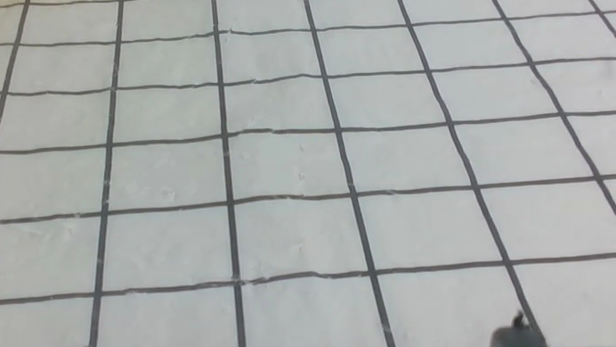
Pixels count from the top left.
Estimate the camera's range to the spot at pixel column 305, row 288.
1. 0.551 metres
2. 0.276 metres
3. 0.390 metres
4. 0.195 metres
2.
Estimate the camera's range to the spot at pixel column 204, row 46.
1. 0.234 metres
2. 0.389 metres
2.
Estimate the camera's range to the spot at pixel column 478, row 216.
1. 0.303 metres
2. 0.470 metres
1.
